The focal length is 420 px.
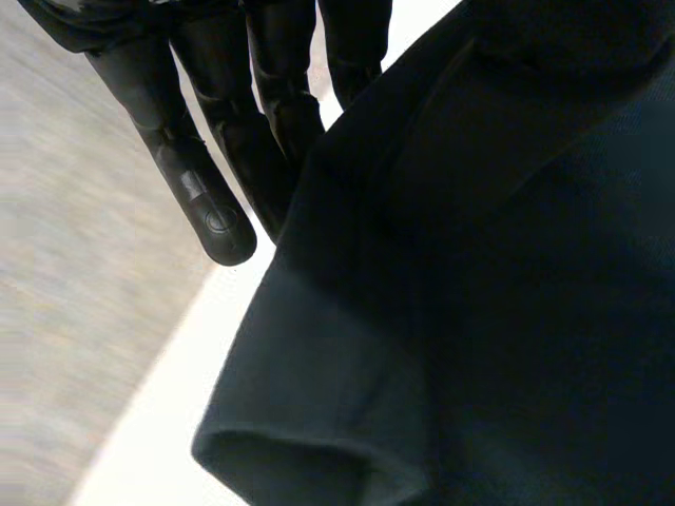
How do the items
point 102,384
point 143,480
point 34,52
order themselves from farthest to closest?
1. point 102,384
2. point 34,52
3. point 143,480

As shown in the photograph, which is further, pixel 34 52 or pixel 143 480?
pixel 34 52

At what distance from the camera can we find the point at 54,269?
58.2 centimetres

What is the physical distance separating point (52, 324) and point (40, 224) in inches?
5.65

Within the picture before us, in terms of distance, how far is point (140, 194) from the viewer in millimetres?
628

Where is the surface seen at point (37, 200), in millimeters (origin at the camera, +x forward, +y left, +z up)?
(563, 414, 77)

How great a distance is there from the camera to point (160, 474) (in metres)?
0.45

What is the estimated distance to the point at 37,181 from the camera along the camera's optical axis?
1.841 ft

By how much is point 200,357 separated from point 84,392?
0.23 m

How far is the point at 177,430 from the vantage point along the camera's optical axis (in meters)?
0.47

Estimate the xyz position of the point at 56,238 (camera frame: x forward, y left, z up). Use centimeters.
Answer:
(57.9, 39.8, 2.5)

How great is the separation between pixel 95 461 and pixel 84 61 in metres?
0.59

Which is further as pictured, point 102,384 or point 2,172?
point 102,384

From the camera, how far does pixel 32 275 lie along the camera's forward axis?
57.0 centimetres

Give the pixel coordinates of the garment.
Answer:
(475, 317)

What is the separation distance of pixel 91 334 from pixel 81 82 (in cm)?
36.3

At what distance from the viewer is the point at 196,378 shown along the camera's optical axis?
0.51m

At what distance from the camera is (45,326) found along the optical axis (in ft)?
1.92
